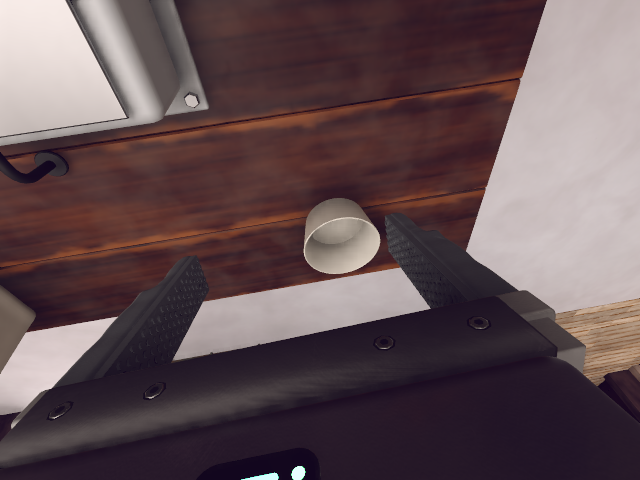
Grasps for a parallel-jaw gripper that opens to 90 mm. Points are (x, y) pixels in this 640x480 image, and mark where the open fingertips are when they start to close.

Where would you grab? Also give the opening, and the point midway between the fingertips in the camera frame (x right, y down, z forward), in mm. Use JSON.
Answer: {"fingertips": [[348, 222], [361, 188]], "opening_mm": 51, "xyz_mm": [43, -42, 382]}

